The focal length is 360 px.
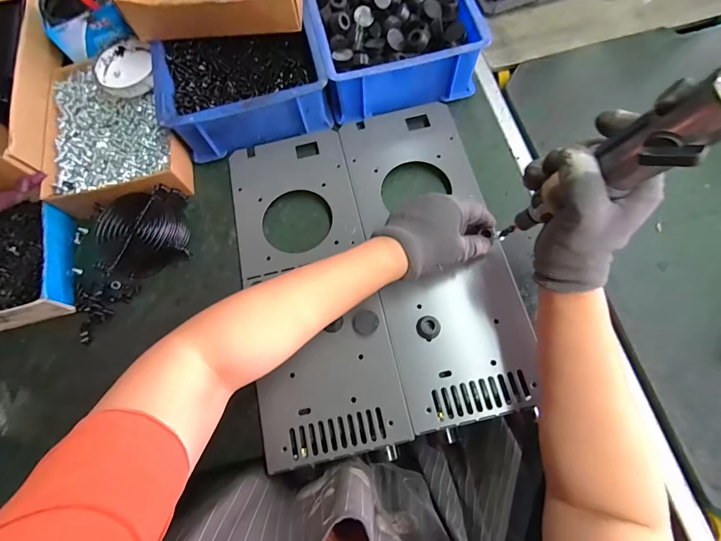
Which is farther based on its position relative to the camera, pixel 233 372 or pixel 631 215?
pixel 233 372

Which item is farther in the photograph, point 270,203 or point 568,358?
point 270,203

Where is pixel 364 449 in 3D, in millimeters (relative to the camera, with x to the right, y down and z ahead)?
(4, 177, 355)

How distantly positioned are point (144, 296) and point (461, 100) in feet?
1.598

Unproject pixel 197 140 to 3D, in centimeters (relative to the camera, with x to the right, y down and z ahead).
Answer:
(-20.7, -16.5, 45.4)

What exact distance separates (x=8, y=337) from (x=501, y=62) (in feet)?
2.426

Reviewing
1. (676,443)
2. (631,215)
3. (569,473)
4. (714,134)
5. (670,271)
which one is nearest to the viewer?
(714,134)

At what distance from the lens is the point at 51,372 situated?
0.413 meters

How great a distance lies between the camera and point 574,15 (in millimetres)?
537

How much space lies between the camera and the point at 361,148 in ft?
1.540

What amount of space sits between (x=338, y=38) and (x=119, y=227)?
0.352 metres

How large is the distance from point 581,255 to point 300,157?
0.349 metres

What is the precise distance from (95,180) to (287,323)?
0.349 m

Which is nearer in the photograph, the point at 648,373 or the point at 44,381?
the point at 648,373

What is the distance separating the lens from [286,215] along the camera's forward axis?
1.508ft

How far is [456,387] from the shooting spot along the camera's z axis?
0.370m

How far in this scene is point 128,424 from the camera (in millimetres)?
224

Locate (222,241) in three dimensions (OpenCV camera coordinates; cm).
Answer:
(-17.6, -3.7, 45.6)

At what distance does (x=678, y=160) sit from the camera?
0.194m

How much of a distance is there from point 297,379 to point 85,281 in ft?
0.985

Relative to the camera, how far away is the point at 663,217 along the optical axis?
0.424 meters

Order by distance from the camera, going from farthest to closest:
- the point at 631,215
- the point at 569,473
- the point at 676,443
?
the point at 676,443
the point at 569,473
the point at 631,215

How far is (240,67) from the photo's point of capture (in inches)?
19.32
